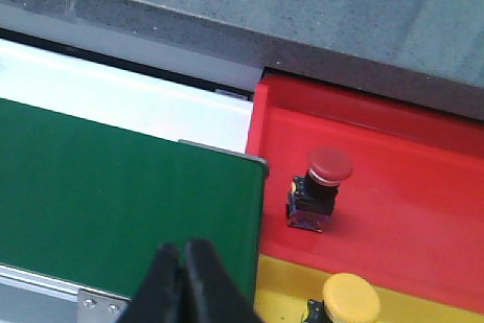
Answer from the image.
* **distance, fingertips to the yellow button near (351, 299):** 25.5 centimetres
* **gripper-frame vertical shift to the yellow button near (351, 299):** 14.3 centimetres down
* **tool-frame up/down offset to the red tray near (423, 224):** 17.8 centimetres down
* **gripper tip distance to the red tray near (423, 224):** 45.0 centimetres
